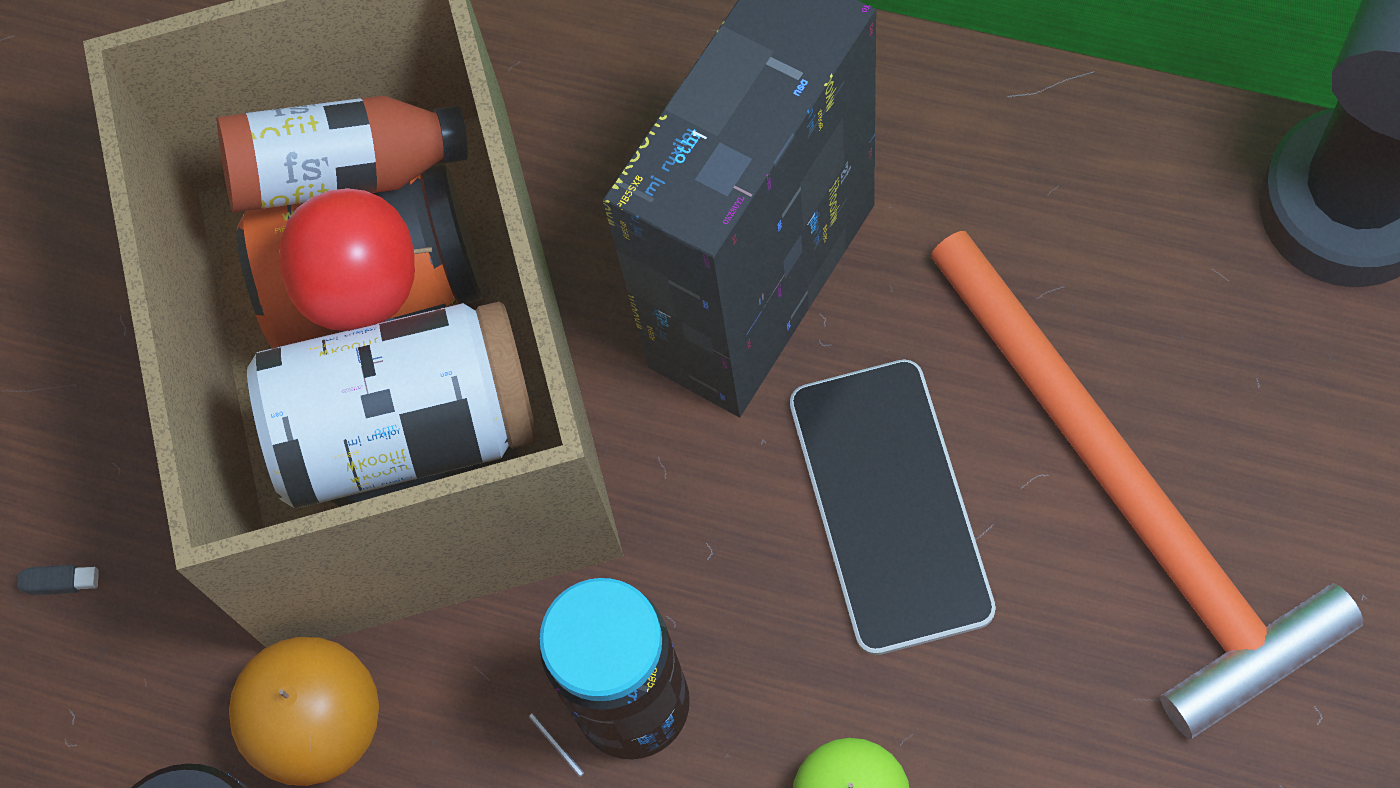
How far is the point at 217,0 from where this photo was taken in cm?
127.7

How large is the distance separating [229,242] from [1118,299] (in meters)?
0.522

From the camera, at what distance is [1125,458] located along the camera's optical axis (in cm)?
110.0

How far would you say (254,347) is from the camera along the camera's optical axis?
46.73 inches

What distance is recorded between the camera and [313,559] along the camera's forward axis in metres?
1.001

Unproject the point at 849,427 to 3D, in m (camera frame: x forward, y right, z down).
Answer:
(1.136, 0.083, 0.019)

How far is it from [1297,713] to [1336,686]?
0.026 meters

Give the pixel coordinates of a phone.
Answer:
[891, 508]

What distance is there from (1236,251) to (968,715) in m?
0.312

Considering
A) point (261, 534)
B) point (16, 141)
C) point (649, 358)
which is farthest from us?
point (16, 141)

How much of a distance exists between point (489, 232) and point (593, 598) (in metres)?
0.315

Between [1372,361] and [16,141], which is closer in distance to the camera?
[1372,361]

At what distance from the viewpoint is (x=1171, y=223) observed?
1.174 metres

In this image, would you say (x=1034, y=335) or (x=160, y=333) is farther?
(x=1034, y=335)

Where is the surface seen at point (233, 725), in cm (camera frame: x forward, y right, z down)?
(105.5, -24.1, 17.1)

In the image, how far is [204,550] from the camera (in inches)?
38.08

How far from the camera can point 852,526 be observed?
3.661ft

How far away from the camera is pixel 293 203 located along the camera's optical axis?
43.10 inches
